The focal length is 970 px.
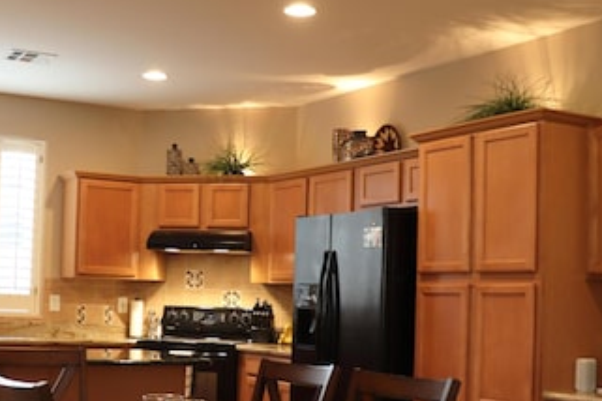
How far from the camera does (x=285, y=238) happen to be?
728cm

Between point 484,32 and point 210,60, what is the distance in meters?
1.77

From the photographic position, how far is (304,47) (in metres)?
6.13

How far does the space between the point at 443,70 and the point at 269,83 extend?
4.23 feet

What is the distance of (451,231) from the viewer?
535 cm

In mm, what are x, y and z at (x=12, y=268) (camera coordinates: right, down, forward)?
(-2303, 541, 7572)

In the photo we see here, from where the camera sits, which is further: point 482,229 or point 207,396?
point 207,396

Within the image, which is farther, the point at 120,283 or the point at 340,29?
the point at 120,283

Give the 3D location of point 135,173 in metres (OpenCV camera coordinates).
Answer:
(-1.39, -0.23, 8.14)

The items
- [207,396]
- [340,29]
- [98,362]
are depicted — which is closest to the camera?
[98,362]

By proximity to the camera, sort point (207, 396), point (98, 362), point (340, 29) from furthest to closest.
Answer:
1. point (207, 396)
2. point (340, 29)
3. point (98, 362)

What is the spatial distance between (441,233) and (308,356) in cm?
132

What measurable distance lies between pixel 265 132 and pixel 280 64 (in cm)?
149

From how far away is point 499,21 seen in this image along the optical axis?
5.55 metres

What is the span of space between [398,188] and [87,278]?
9.51 feet

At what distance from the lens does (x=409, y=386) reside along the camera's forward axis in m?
3.10

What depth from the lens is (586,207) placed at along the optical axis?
5.10 metres

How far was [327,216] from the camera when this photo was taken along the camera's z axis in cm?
621

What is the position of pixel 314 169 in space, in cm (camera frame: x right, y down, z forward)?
(9, -22, 705)

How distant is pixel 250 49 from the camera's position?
6185 millimetres

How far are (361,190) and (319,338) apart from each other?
1118mm

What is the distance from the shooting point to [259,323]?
7.53 meters
